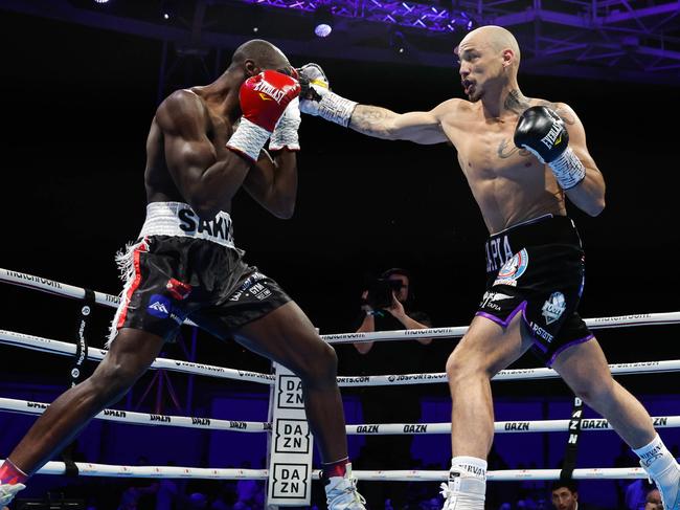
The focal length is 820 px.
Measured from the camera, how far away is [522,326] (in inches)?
101

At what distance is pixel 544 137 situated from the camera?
2.44 meters

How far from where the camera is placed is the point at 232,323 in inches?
104

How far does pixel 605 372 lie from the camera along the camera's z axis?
274cm

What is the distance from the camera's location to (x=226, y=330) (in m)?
2.66

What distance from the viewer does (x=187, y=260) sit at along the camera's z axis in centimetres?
259

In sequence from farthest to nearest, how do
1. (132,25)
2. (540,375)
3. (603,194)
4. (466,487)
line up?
1. (132,25)
2. (540,375)
3. (603,194)
4. (466,487)

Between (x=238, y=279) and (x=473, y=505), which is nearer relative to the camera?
(x=473, y=505)

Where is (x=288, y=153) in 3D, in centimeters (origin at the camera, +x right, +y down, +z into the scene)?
(-19, -37, 295)

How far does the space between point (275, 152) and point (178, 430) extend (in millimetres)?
8073

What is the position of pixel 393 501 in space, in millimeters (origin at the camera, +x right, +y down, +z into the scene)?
(332, 1517, 5055)

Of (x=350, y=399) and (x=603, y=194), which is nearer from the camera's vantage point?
(x=603, y=194)

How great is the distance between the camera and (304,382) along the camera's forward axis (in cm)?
267

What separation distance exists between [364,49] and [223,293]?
812 cm

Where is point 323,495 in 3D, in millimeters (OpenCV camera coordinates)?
(-123, 1828, 6223)

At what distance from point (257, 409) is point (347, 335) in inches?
276

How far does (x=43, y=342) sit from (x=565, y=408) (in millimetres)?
9065

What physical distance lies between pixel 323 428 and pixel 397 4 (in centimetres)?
733

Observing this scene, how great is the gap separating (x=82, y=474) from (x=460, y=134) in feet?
6.03

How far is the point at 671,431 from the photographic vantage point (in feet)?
34.7

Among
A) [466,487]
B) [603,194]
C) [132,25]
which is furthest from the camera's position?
[132,25]

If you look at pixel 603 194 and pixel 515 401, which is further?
pixel 515 401

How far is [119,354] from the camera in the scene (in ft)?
7.89
